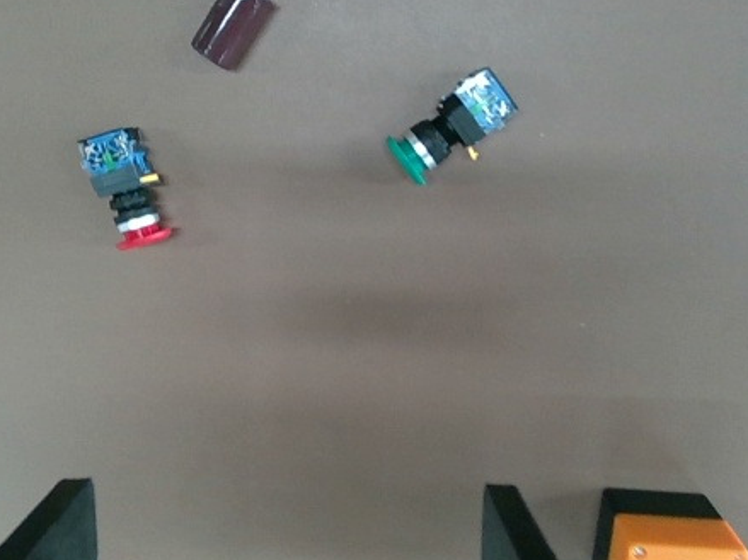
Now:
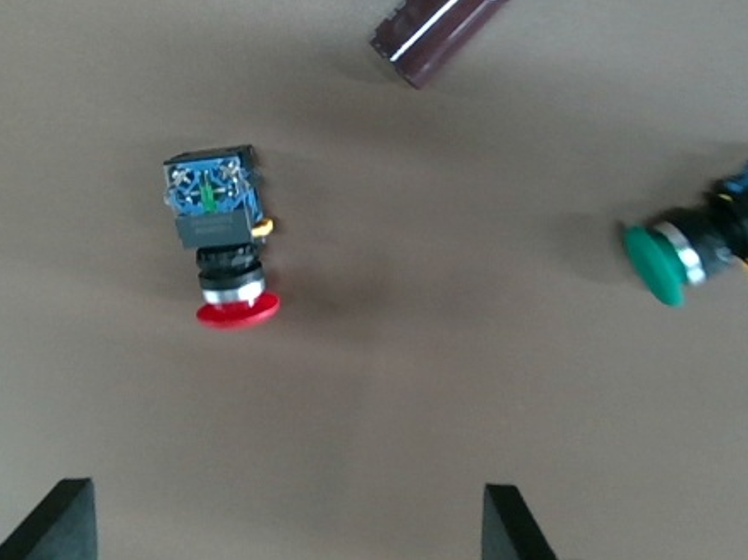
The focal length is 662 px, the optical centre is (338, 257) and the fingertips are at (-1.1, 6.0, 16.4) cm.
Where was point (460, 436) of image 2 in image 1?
[320, 305]
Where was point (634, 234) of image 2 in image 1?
[392, 142]
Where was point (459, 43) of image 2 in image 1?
[250, 37]
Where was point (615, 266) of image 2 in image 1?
[393, 170]
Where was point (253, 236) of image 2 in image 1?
[142, 182]
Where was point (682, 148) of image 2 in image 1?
[415, 82]
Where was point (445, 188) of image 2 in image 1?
[267, 135]
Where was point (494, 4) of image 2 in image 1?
[262, 9]
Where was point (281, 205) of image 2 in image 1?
[164, 165]
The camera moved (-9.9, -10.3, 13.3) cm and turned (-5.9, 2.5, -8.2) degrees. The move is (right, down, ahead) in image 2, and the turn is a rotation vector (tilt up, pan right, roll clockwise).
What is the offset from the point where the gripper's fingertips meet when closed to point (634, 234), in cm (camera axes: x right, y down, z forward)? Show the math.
In image 1: (392, 142)
Lens distortion: small
Corrected for the turn = (392, 142) rotated by (5.9, -2.5, 8.2) degrees = (385, 78)
Parallax in x = 385 - 634 = -249 px
Pixels from centre = 385 - 338 = 47 px
Depth = (focal length * move right - pixels from centre * move ahead) / parallax = (662 * (-9.9) - 47 * 13.3) / (-249) = (-6553.8 - 625.1) / (-249) = -7178.9 / (-249) = 28.8 cm
Right of the camera ~ 13.0 cm
Down from the camera ~ -1.1 cm
Offset = (right, down, depth) - fingertips = (13.0, -1.1, 28.8) - (-1.1, 6.0, 16.4) = (14.1, -7.1, 12.4) cm
Would closing now pinch that exact spot? no
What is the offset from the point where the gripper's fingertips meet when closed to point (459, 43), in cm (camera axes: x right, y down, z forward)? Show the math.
In image 1: (250, 37)
Lens distortion: small
Corrected for the turn = (250, 37) rotated by (5.9, -2.5, 8.2) degrees = (255, -56)
Parallax in x = 255 - 459 = -204 px
Pixels from centre = 255 - 338 = -83 px
Depth = (focal length * move right - pixels from centre * move ahead) / parallax = (662 * (-9.9) - (-83) * 13.3) / (-204) = (-6553.8 - (-1103.9)) / (-204) = -5449.9 / (-204) = 26.7 cm
Right of the camera = (x - centre x) * depth / focal length = (459 - 338) * 26.7 / 662 = 4.9 cm
Down from the camera = (y - centre y) * depth / focal length = (43 - 257) * 26.7 / 662 = -8.6 cm
Offset = (right, down, depth) - fingertips = (4.9, -8.6, 26.7) - (-1.1, 6.0, 16.4) = (6.0, -14.6, 10.3) cm
Would closing now pinch that exact spot? no
